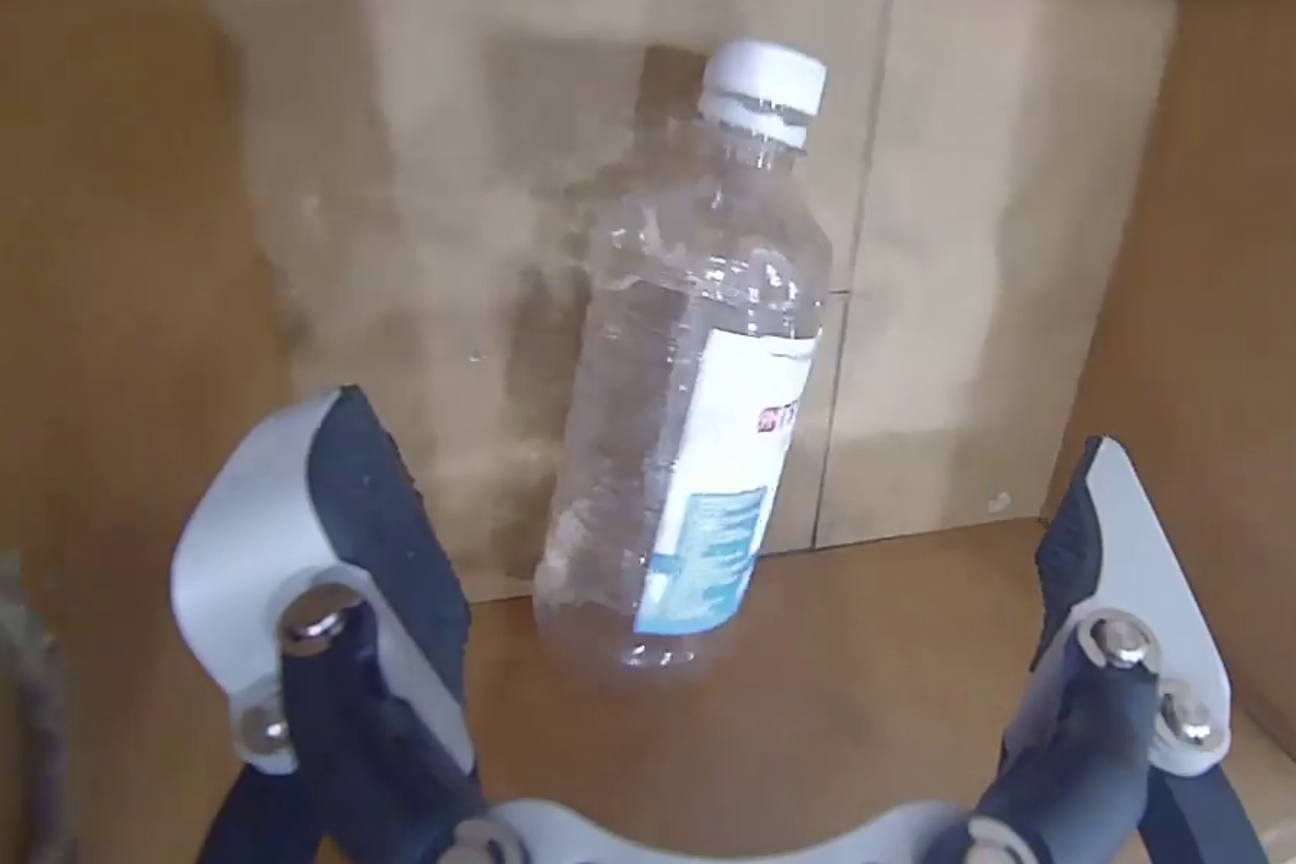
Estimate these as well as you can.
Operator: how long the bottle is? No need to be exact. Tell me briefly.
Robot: About 167 millimetres, I think.
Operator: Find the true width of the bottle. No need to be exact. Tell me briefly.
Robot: About 59 millimetres, judging by the image.
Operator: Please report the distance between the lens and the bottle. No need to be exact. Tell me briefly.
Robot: 162 millimetres or so.
